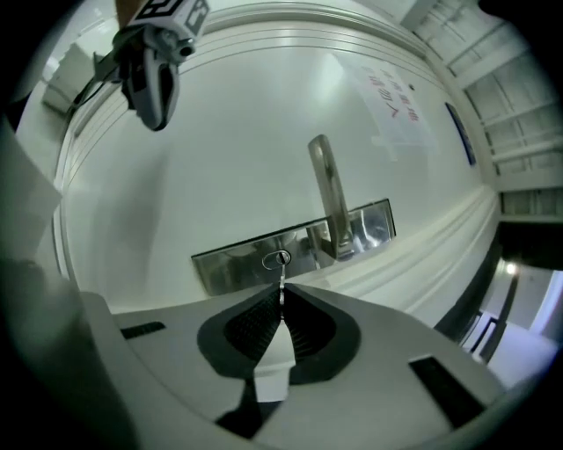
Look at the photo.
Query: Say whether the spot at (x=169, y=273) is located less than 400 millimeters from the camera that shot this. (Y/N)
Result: Y
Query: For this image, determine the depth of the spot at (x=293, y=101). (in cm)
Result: 18.5 centimeters
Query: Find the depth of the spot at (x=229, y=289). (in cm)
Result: 18.3 centimeters
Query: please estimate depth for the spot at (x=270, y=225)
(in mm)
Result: 192 millimeters
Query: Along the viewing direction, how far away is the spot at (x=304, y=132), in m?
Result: 0.188 meters
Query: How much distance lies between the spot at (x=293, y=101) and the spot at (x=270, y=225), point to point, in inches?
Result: 8.6 inches
